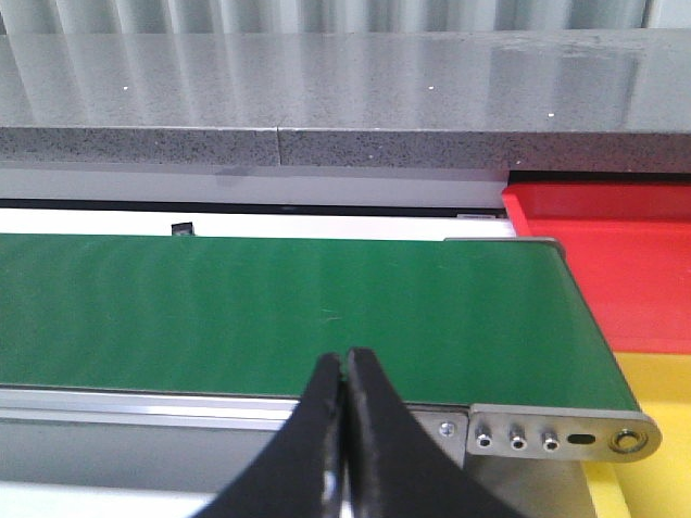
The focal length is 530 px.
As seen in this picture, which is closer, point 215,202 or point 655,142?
point 655,142

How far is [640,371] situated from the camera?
32.5cm

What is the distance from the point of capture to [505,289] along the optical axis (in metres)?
0.318

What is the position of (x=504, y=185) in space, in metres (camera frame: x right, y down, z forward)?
(0.157, -0.073, 0.530)

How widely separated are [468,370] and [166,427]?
14.8 centimetres

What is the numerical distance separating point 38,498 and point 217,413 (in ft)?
0.397

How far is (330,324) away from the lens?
0.294m

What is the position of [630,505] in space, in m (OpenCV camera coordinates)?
(0.142, 0.123, 0.272)

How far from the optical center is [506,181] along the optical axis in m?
0.527

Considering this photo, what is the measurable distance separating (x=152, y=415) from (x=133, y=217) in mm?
361

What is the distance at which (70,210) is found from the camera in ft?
1.945

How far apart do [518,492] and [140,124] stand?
46.4 centimetres

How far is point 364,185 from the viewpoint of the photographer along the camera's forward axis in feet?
1.804

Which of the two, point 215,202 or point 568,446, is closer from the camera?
point 568,446

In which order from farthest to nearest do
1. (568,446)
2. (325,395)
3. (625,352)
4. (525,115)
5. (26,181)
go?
1. (26,181)
2. (525,115)
3. (625,352)
4. (568,446)
5. (325,395)

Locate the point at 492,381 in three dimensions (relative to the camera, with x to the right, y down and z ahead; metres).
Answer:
(0.069, 0.057, 0.253)

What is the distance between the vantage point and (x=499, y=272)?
1.095ft

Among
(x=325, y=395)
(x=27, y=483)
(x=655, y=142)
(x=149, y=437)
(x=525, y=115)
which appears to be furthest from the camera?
(x=525, y=115)

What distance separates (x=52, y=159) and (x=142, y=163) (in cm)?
9.6

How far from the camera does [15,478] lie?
29.5cm

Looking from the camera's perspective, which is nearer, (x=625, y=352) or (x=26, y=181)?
(x=625, y=352)

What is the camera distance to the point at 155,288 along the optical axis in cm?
32.8

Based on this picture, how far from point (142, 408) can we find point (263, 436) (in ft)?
0.191
